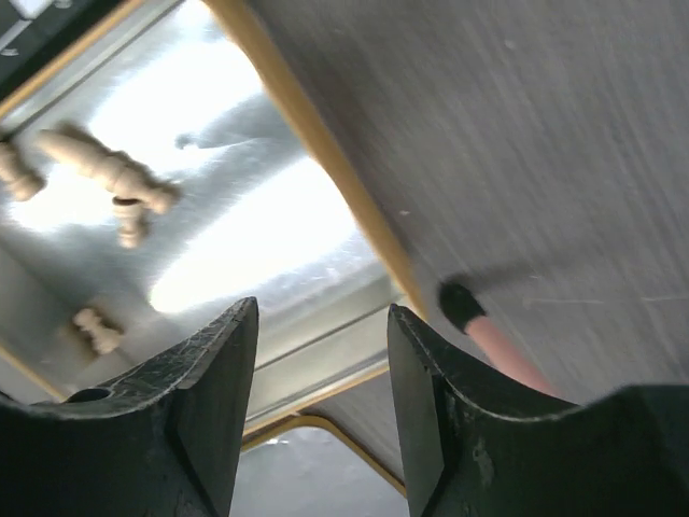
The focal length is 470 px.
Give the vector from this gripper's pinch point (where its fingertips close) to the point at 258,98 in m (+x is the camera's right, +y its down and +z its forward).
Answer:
(-0.031, -0.091, 0.064)

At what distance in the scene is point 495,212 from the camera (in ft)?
0.812

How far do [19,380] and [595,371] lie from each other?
381 mm

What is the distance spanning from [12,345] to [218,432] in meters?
0.199

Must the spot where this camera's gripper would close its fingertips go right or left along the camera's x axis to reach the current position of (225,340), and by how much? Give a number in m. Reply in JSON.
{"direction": "left", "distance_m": 0.019}

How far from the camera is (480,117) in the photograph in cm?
22.2

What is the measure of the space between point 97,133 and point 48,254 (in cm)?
7.9

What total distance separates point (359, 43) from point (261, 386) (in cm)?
21.2

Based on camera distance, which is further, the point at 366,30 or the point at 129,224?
the point at 129,224

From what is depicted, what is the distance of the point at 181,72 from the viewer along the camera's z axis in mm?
207

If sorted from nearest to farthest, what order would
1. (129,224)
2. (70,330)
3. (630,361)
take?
1. (129,224)
2. (70,330)
3. (630,361)

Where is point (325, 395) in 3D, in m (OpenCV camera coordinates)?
(-0.013, 0.090, 0.303)

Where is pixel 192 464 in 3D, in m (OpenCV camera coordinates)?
(-0.026, 0.035, 0.078)

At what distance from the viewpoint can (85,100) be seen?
0.692ft

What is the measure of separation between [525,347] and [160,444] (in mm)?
270

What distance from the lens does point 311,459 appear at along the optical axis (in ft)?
1.108

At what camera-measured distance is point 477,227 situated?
0.825 ft

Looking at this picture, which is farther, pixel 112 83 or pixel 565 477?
pixel 112 83

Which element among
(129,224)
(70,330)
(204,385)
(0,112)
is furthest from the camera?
(70,330)

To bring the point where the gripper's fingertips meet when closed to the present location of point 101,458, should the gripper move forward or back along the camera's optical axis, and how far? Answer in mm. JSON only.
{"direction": "back", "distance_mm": 99}

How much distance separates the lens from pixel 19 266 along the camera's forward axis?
0.252 m

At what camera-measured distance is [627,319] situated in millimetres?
284

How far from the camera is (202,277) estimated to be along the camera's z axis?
260mm

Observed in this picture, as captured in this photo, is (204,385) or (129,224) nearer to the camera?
(204,385)

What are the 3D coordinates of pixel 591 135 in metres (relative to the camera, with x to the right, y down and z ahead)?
(0.119, -0.059, 0.227)

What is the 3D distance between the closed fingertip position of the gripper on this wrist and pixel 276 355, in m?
0.150

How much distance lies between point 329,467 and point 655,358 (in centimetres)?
23.2
